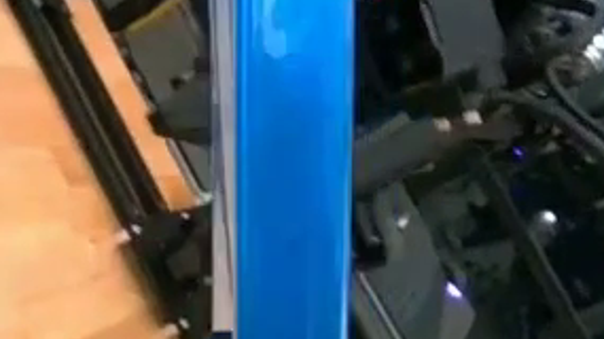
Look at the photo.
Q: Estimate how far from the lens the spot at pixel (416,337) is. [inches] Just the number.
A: 42.7
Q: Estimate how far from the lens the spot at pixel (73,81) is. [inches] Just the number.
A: 29.2
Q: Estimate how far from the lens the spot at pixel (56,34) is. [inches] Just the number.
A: 30.0
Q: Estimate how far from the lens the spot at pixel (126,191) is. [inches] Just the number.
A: 28.4
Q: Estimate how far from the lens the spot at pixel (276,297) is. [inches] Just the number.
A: 2.8
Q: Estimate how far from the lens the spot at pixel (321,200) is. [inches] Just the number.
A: 2.8
